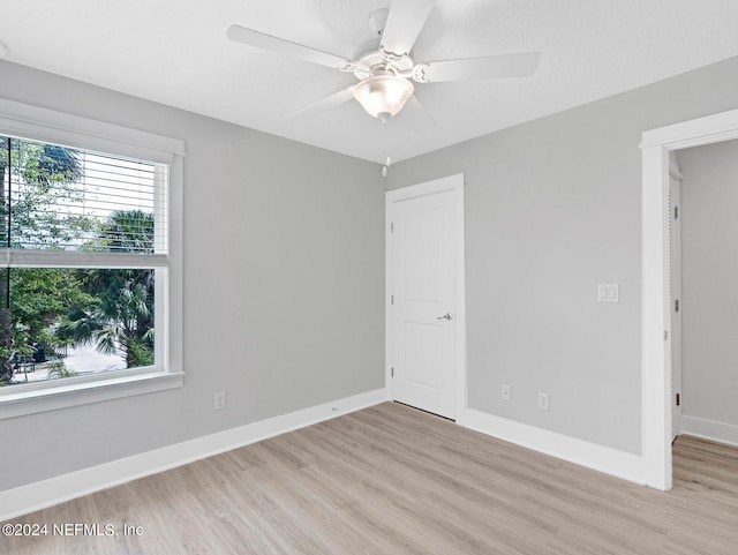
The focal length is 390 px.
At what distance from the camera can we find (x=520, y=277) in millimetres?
3082

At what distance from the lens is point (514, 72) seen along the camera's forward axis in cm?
161

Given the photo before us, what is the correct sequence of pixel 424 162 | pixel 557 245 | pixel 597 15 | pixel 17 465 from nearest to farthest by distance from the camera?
1. pixel 597 15
2. pixel 17 465
3. pixel 557 245
4. pixel 424 162

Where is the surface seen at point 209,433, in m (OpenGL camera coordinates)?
(-1.19, -1.16, -2.88)

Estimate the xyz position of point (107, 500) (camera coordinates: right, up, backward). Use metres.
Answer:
(-1.54, -1.31, -2.28)

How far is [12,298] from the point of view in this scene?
87.4 inches

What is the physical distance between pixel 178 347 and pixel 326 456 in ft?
4.35

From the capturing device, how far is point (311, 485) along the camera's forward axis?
2.44 metres

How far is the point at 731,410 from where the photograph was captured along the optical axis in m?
3.06

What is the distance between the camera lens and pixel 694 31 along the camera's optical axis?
1.90 m

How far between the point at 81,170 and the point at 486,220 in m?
2.95

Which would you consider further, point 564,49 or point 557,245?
point 557,245

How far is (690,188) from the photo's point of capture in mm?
3254

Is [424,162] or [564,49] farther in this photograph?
[424,162]

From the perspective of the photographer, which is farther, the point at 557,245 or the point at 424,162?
the point at 424,162

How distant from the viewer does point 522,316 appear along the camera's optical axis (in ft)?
10.0

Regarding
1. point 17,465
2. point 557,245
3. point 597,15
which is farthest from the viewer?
point 557,245

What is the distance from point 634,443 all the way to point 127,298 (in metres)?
3.49

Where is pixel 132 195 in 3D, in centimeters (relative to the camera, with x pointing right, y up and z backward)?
(-160, 55, -261)

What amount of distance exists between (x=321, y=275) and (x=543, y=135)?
7.11ft

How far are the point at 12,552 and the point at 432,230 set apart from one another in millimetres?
3482

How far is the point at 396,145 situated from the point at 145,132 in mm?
2006

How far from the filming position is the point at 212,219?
292cm
